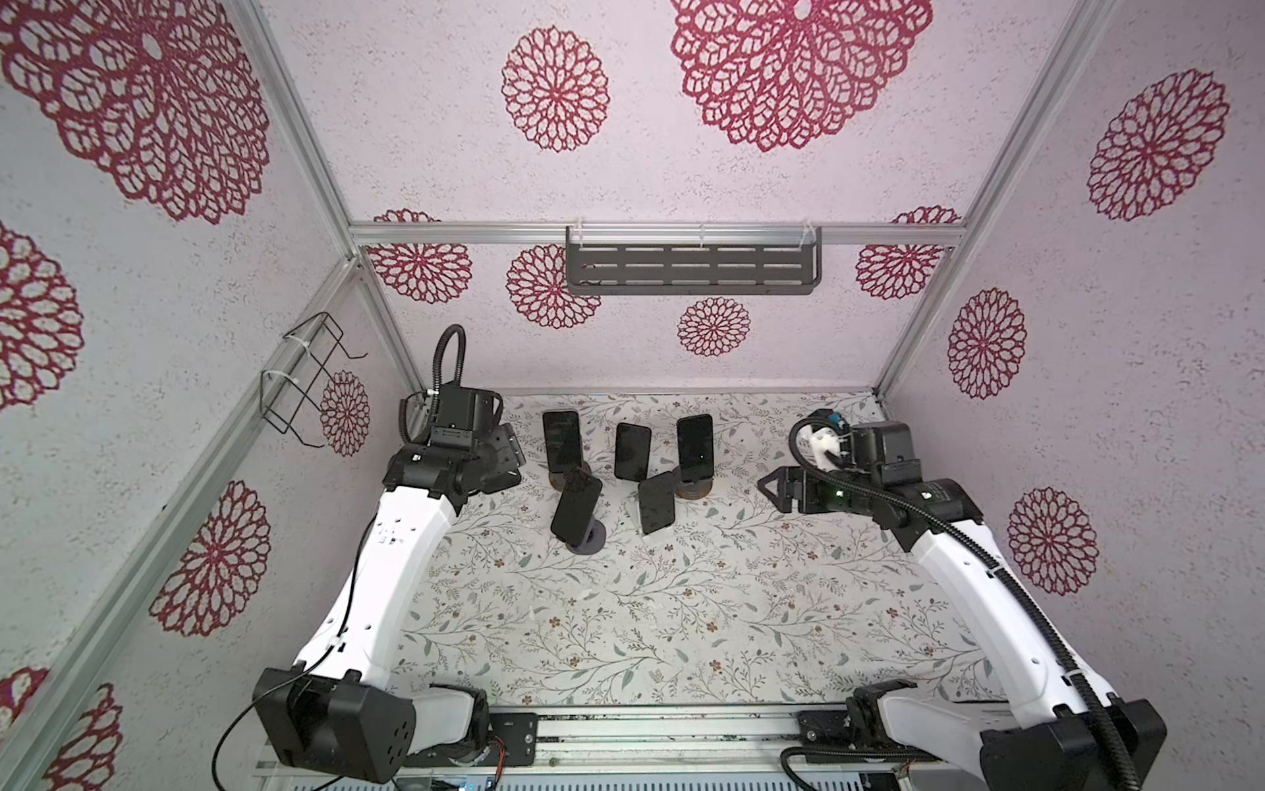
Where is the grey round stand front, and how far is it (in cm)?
(595, 536), 98.4 cm
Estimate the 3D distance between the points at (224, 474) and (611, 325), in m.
0.761
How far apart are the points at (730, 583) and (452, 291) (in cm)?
83.4
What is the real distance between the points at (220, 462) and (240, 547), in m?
0.152
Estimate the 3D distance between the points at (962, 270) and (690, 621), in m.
0.879
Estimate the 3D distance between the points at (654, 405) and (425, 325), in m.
0.568
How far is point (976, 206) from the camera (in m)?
0.910
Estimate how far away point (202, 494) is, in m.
0.607
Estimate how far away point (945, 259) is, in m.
0.998
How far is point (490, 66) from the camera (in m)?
0.757
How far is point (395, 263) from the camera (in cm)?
100.6
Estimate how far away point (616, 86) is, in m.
0.780
